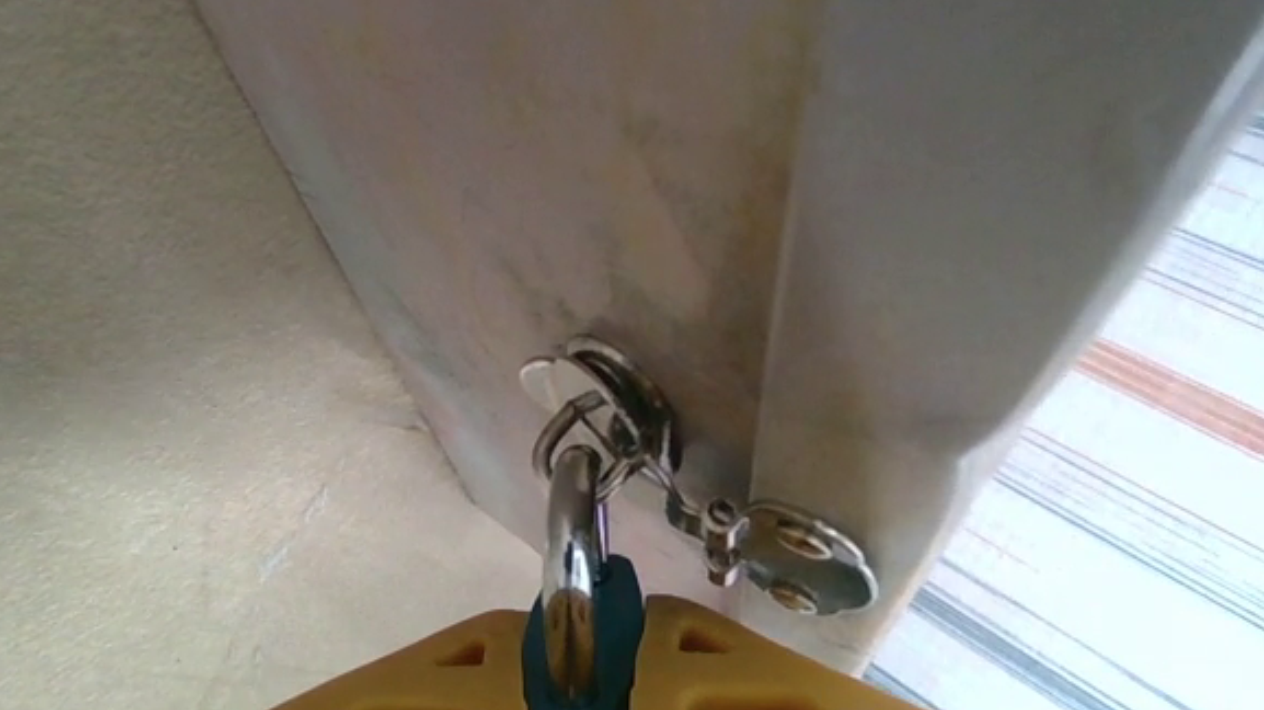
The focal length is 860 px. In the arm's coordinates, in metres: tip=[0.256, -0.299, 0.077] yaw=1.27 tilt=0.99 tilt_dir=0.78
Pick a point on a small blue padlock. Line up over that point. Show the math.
Small blue padlock: pixel (572, 581)
Going straight down, the gripper lands at: (228, 386)
Offset right in the picture: about -0.001 m
Offset up in the picture: about 0.019 m, after correcting for the viewing angle (in raw pixels, the point is below the landing spot)
Picture right, in the arm's axes = (cos(yaw), sin(yaw)) = (cos(1.27), sin(1.27)) = (0.296, 0.955)
Picture up, in the arm's axes = (-sin(yaw), cos(yaw)) = (-0.955, 0.296)
Move = offset right * picture right + offset up * picture up = -0.001 * (0.296, 0.955) + 0.019 * (-0.955, 0.296) = (-0.018, 0.005) m
Goal = tip + move = (0.256, -0.299) + (-0.018, 0.005) = (0.238, -0.294) m
Distance to move = sqrt((-0.018)^2 + 0.005^2) = 0.019 m
Lined up before the move (within 0.02 m)? 0.019 < 0.02, so yes
